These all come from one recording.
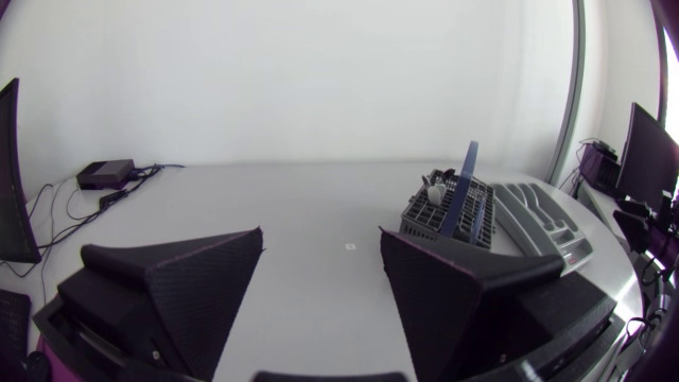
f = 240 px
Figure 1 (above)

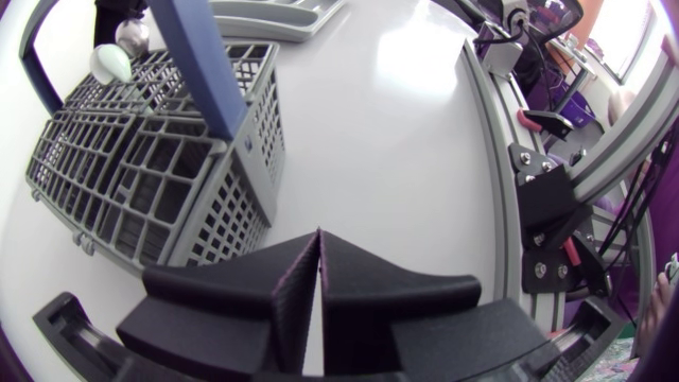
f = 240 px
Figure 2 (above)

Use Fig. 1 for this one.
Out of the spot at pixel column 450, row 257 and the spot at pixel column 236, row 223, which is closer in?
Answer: The spot at pixel column 450, row 257 is in front.
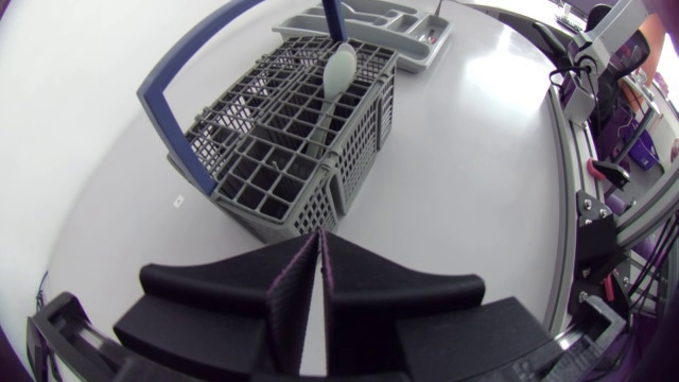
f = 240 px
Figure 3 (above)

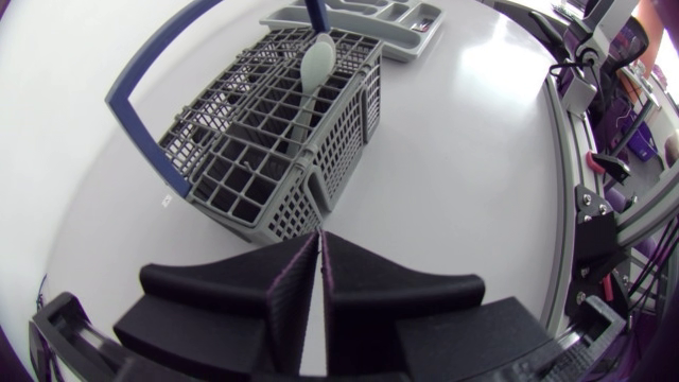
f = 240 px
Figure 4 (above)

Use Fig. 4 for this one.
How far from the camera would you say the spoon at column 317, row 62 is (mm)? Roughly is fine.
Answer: The camera is 174 mm from the spoon at column 317, row 62.
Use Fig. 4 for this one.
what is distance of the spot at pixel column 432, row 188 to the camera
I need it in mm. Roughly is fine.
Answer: Roughly 254 mm.
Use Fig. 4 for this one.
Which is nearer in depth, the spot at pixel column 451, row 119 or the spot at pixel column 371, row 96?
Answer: The spot at pixel column 371, row 96 sits closer.
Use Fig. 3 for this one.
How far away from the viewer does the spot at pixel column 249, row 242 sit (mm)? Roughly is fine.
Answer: 261 mm, roughly.
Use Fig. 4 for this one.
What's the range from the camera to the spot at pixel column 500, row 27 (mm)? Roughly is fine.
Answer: Roughly 456 mm.
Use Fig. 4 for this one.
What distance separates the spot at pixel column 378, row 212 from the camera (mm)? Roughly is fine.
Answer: Approximately 249 mm.
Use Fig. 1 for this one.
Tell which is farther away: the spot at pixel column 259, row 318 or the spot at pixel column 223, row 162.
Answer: The spot at pixel column 223, row 162 lies farther out.
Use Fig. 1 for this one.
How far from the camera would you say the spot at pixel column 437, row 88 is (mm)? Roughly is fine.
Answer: 724 mm or so.
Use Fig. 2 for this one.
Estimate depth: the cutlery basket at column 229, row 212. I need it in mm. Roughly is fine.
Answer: Approximately 123 mm.
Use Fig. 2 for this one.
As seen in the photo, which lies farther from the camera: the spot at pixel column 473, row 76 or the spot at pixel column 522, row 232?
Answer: The spot at pixel column 473, row 76.
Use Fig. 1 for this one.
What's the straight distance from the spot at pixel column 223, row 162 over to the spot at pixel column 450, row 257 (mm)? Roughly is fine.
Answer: My estimate is 782 mm.
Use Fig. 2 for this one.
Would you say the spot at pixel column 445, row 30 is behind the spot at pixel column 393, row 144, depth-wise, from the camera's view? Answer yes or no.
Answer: yes
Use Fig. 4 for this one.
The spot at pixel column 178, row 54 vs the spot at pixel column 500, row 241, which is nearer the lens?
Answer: The spot at pixel column 500, row 241.
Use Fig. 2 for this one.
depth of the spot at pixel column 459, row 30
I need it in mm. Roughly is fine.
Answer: The depth is 462 mm.
